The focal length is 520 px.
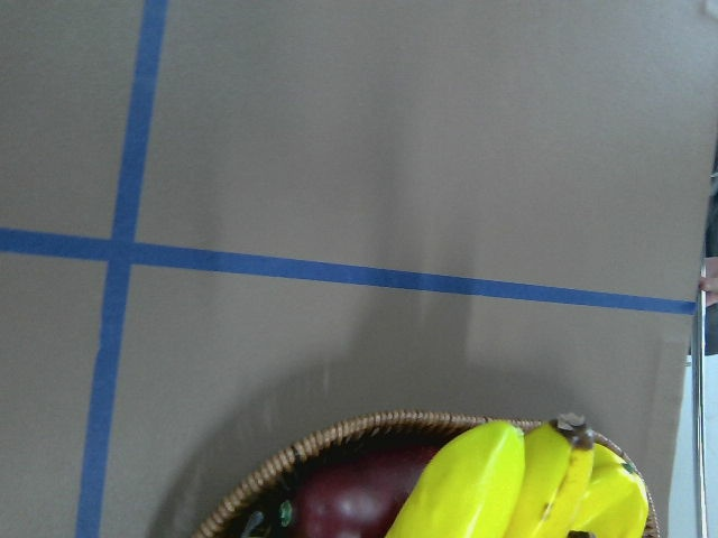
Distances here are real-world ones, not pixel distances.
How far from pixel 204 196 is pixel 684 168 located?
39.0 centimetres

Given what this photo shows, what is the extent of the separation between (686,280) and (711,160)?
0.359ft

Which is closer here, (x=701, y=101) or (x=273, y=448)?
(x=273, y=448)

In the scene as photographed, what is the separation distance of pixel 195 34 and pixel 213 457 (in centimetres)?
20.6

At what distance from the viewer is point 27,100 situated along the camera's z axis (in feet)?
0.713

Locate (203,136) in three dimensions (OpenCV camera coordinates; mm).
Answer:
(-75, -64, 251)

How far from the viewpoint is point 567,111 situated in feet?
1.195

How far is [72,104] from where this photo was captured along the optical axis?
0.739 feet

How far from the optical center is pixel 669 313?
1.381 feet

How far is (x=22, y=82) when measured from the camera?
0.711ft

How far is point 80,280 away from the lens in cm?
22.8

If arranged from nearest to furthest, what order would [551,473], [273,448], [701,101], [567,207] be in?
[551,473] → [273,448] → [567,207] → [701,101]

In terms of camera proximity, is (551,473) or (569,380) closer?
(551,473)

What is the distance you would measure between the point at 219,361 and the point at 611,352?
0.293 metres

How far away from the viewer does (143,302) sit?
0.786 feet

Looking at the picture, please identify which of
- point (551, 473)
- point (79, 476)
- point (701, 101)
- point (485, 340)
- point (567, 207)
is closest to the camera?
point (551, 473)

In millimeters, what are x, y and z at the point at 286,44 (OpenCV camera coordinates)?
(-38, -116, 269)

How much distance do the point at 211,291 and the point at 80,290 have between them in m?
0.057

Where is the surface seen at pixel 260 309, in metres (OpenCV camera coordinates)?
(-0.051, 0.022, 0.265)

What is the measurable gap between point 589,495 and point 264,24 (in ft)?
0.901

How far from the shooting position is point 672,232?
42.1cm

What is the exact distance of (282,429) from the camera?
0.271m

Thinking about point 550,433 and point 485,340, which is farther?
point 485,340
